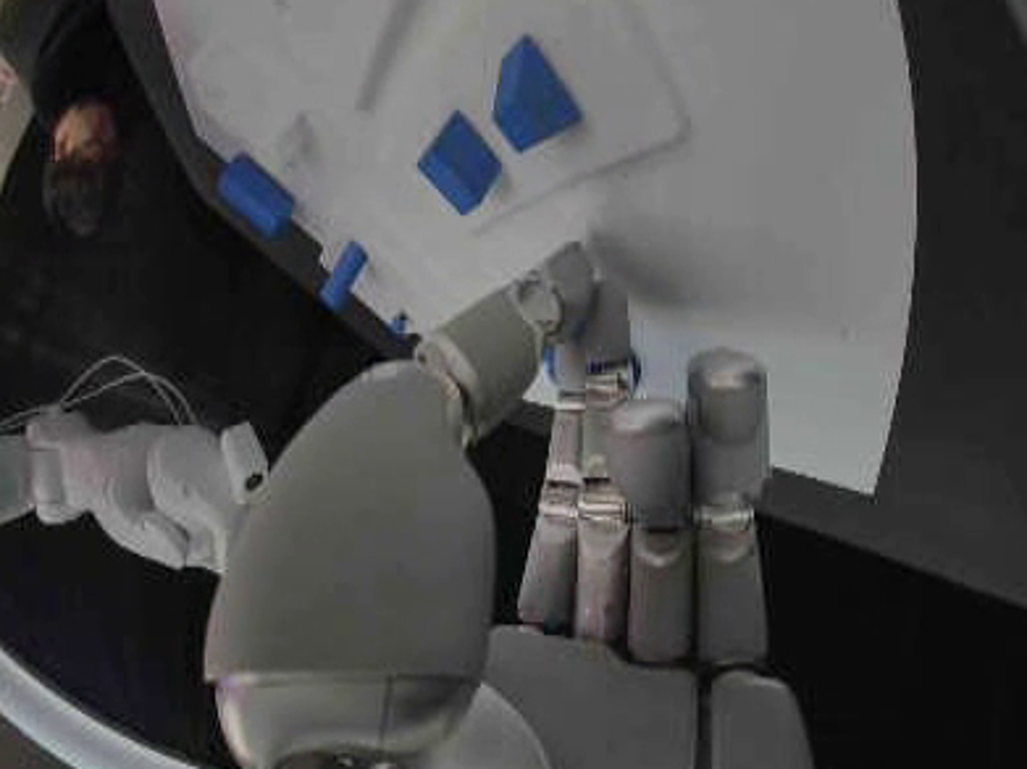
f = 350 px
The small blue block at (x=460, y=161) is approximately 2.0 cm in width.
